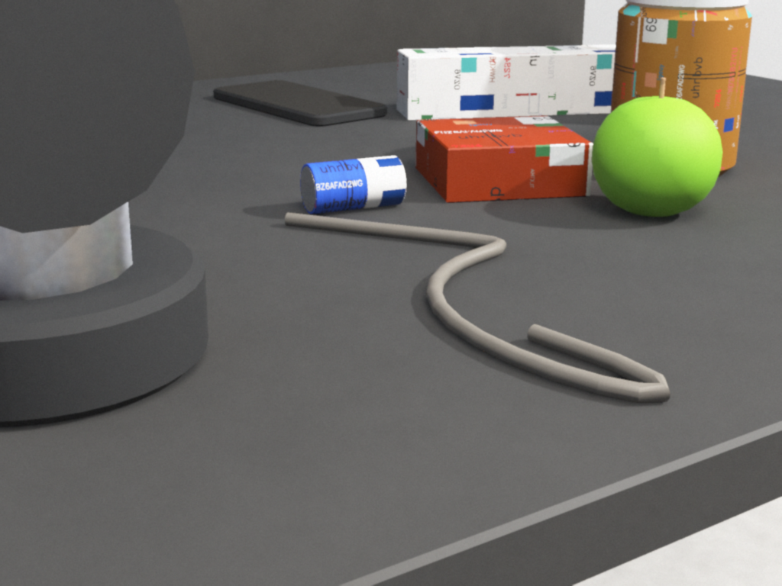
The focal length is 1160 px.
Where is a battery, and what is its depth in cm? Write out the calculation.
Pixel: (352, 184)
Edges: (301, 189), (405, 178)
Size in the image = √((405 − 301)² + (189 − 178)²) = 105 px
Actual size ≈ 5.4 cm
Distance from the camera = focal length × actual size / size in the image = 1160 × 5.4 / 105 = 59.7 cm
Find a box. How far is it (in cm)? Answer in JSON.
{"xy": [502, 159], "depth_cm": 62.0}
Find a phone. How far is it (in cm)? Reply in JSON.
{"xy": [300, 102], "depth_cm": 84.6}
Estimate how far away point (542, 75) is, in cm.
83.7
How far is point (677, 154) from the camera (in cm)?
56.6
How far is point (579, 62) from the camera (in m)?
0.839
